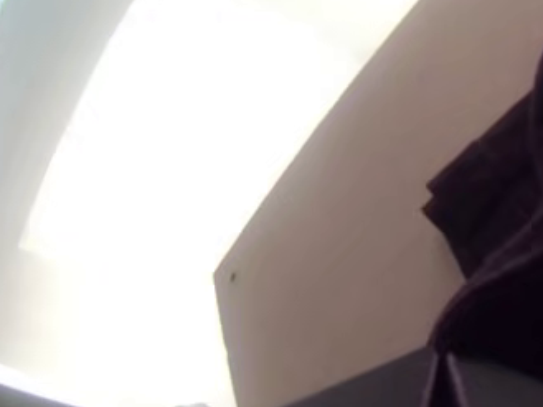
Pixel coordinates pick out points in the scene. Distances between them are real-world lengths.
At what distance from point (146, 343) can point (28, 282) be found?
0.154m

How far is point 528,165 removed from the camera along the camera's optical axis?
0.181 m

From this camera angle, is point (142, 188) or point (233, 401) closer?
point (233, 401)

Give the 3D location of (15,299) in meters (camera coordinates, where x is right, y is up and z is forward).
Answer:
(-0.284, -0.098, 0.569)

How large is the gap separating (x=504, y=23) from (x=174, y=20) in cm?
27.3

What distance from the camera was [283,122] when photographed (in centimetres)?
48.2

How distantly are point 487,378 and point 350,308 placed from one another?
6.60 inches

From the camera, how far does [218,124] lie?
0.479 metres

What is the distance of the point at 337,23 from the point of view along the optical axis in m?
0.431

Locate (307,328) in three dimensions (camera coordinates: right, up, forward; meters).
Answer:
(0.016, -0.059, 0.267)

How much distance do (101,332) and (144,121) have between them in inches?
10.42

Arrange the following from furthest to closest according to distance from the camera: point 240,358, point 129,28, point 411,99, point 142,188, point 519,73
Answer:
1. point 142,188
2. point 129,28
3. point 240,358
4. point 411,99
5. point 519,73

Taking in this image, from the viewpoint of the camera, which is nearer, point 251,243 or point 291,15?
point 251,243

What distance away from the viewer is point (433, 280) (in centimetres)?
20.8

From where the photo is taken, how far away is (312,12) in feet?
1.400

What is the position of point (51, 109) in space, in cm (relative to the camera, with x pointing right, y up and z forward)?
(-19.0, 7.7, 45.4)

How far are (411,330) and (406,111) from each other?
0.359ft

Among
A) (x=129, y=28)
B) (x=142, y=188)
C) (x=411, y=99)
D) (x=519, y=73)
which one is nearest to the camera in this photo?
(x=519, y=73)

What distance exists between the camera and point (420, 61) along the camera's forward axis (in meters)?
0.271

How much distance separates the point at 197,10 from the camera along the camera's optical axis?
42.0 centimetres

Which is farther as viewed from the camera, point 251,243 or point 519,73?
point 251,243

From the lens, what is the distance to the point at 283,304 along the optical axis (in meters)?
0.295

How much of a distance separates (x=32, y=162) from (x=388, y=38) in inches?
13.17
